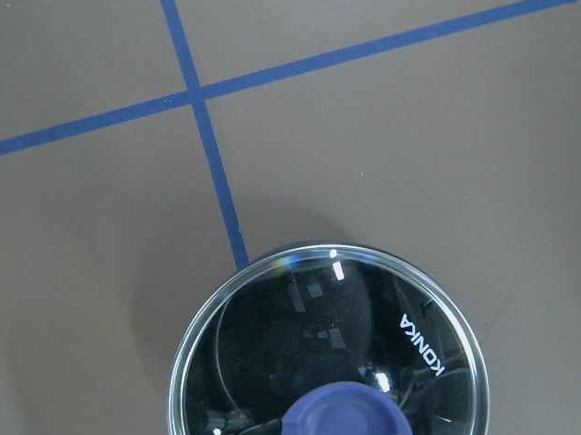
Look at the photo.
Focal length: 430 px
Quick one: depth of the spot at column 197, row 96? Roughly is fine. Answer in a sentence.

The camera is separated from the spot at column 197, row 96 by 0.32 m.

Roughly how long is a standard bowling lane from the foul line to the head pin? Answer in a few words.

About 18 metres (60 feet)

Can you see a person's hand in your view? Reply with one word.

No

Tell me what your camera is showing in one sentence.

You are looking down at a shiny dark lid with a metal rim, a blue-purple knob and the word KONKA on it, resting on a grey surface where two blue lines cross.

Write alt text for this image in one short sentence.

A round, dark glass lid with a blue-purple knob on a grey surface marked with blue lines.

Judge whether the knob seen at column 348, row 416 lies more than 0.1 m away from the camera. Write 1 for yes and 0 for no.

1

